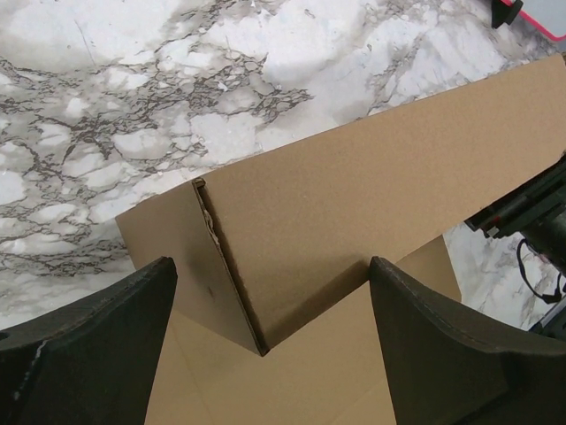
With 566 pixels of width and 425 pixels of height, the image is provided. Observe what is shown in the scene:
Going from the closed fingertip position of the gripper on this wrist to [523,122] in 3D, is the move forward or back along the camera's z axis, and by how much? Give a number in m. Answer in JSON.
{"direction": "forward", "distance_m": 0.055}

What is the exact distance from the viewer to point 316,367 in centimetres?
34.4

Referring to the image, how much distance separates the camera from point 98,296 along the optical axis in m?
0.103

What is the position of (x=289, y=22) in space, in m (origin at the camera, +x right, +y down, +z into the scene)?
(0.006, -0.178, 0.359)

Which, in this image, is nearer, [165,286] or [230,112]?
[165,286]

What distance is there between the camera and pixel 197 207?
12.4cm

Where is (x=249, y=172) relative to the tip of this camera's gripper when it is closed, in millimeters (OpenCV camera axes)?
(-6, -34, -21)

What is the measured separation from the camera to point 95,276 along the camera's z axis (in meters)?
0.260

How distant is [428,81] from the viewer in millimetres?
458

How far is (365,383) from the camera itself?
37.2 centimetres

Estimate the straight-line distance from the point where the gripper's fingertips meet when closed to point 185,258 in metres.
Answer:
0.036

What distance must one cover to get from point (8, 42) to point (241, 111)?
163mm

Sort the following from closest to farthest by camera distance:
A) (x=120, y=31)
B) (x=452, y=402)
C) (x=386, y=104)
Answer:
1. (x=452, y=402)
2. (x=120, y=31)
3. (x=386, y=104)

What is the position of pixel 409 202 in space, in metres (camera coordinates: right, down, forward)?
(0.053, -0.004, 0.159)

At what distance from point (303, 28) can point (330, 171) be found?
0.275m

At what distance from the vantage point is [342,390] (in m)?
0.358

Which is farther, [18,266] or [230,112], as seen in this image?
[230,112]

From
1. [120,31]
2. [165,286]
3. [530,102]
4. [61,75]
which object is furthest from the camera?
[120,31]

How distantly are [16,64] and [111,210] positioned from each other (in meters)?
0.108

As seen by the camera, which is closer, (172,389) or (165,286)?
(165,286)

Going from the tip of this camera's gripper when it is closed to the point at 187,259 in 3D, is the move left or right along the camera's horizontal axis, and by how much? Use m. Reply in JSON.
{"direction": "left", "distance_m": 0.034}

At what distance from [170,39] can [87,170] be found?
12.1cm

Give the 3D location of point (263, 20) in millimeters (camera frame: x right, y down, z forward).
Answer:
(-17, -172, 344)

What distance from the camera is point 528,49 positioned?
0.591 meters

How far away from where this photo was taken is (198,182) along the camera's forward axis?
12.2 cm

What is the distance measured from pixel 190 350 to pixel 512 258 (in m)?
0.458

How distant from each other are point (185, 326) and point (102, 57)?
20.3cm
